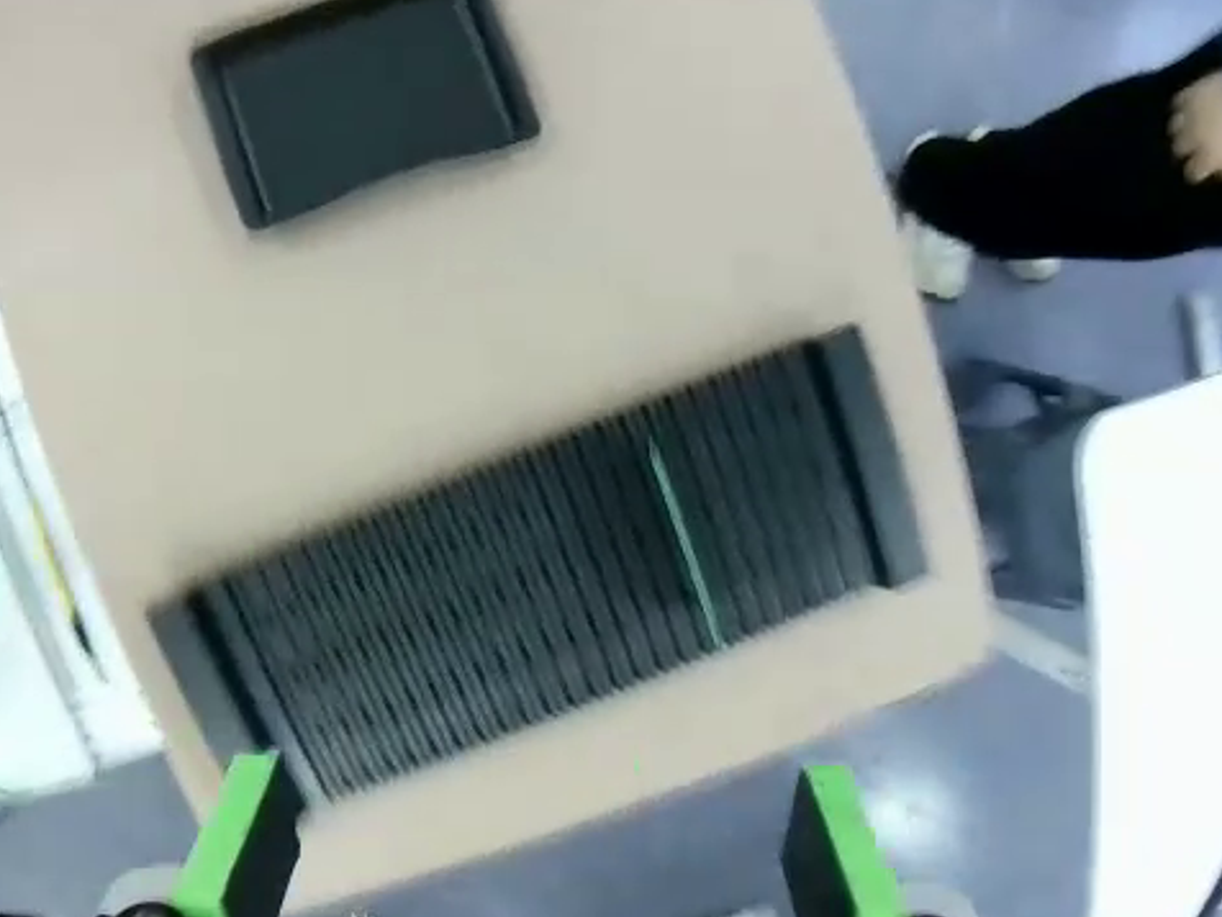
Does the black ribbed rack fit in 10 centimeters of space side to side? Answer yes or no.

No.

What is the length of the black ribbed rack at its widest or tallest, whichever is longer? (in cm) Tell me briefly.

47.7 centimeters end to end.

